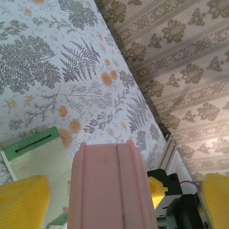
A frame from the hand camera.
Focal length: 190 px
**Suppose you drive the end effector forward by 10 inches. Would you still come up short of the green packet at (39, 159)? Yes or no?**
no

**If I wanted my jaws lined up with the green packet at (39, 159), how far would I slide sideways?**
Roughly 5.1 inches to the left for the green packet at (39, 159).

